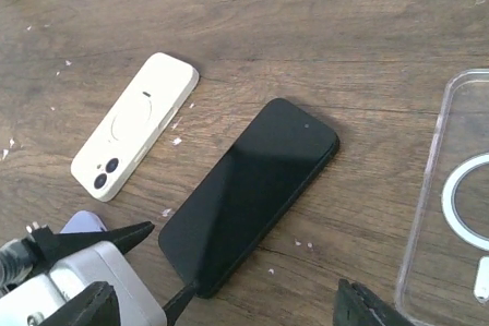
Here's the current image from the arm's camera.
What is the length of the black phone located at (284,146) at its widest or tallest, whichever is longer in centimeters?

14.6 centimeters

